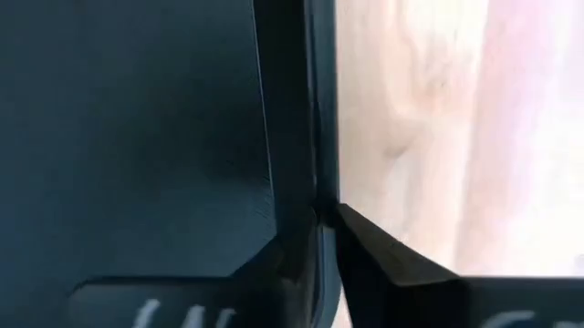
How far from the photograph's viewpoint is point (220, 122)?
0.397 ft

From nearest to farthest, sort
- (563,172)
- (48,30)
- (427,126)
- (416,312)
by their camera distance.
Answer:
(416,312) → (48,30) → (427,126) → (563,172)

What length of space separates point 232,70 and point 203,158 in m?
0.039

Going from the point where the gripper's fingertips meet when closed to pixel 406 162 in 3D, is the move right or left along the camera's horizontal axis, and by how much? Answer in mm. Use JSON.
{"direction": "right", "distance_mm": 42}

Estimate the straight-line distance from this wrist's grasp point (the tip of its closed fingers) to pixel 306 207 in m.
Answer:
0.012

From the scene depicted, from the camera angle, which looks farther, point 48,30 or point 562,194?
point 562,194

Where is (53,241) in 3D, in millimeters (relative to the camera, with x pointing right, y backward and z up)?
(-110, -134, -35)

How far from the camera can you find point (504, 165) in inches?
5.87

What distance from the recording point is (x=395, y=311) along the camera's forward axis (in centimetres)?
5.4

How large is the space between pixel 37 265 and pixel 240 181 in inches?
4.15

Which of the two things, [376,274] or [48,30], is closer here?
[376,274]

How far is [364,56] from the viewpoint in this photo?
0.117 meters

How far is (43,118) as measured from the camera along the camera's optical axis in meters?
0.116

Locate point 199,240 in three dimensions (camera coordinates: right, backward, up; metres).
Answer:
(-0.043, -0.136, -0.035)

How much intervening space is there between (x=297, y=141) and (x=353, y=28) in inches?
1.91

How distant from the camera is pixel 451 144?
138 mm

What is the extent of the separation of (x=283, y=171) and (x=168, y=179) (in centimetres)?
5.0

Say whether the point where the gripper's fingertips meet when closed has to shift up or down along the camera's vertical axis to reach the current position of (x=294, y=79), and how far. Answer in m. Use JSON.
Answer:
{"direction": "up", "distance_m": 0.051}

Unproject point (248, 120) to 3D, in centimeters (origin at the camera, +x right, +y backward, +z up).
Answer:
(-1.8, -12.1, 1.8)

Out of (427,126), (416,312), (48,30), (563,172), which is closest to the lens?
(416,312)

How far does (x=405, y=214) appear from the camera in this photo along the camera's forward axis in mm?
144

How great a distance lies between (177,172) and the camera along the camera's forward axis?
0.416ft

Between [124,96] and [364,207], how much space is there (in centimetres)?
11.2

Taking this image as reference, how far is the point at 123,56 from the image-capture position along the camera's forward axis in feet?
0.361

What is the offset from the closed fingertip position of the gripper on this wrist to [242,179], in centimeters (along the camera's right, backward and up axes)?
(-3.3, -1.9, 1.2)
